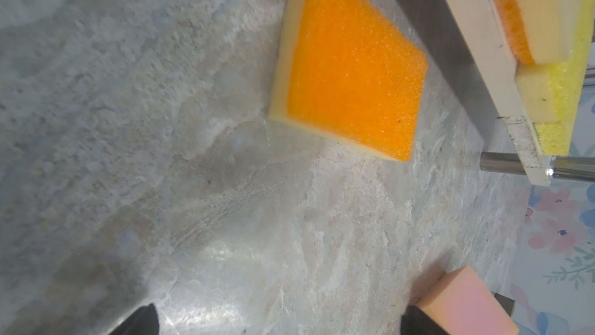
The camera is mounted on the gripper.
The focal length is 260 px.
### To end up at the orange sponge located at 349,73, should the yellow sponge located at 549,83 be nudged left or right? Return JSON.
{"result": "left"}

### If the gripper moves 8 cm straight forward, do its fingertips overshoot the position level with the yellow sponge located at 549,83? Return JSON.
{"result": false}

